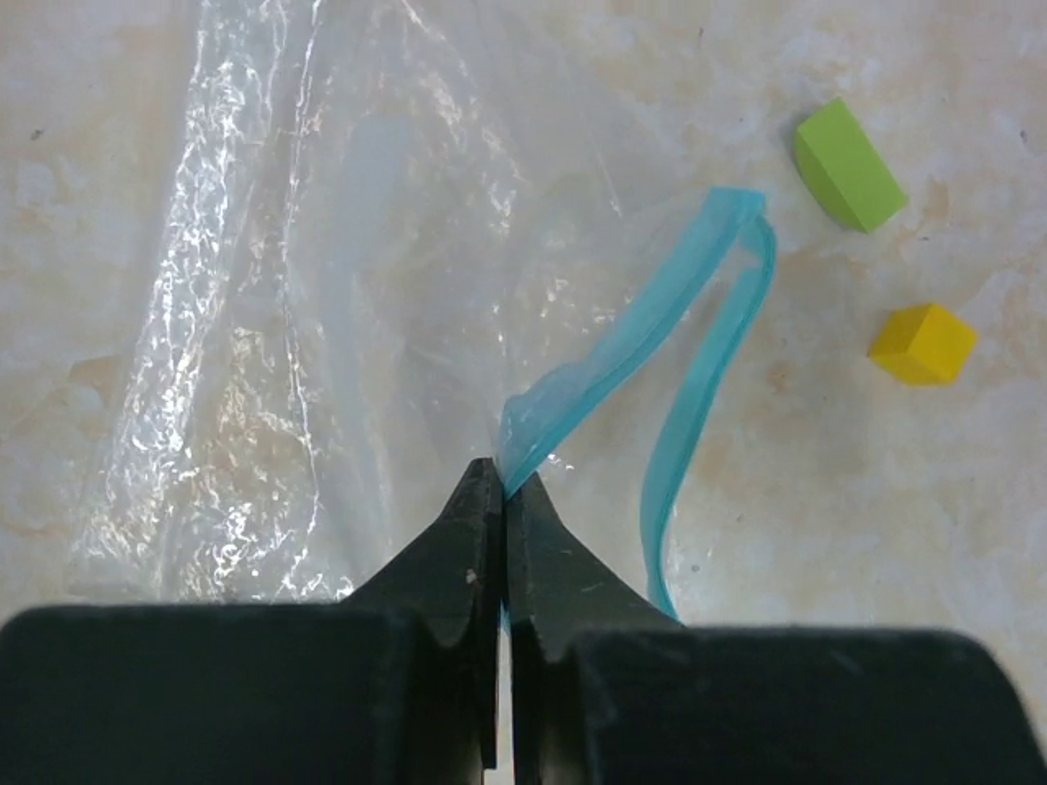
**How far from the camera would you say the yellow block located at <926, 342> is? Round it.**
29 centimeters

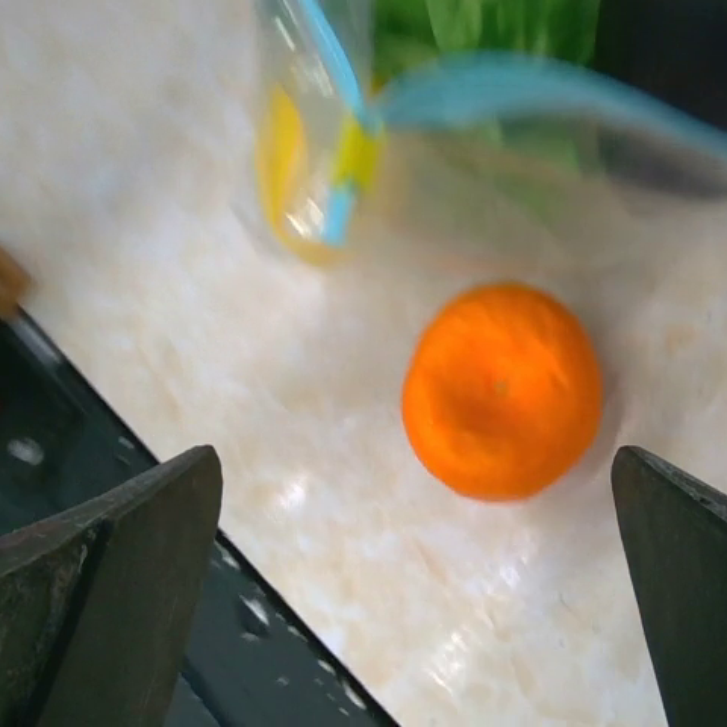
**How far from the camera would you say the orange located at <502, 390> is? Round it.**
24 centimeters

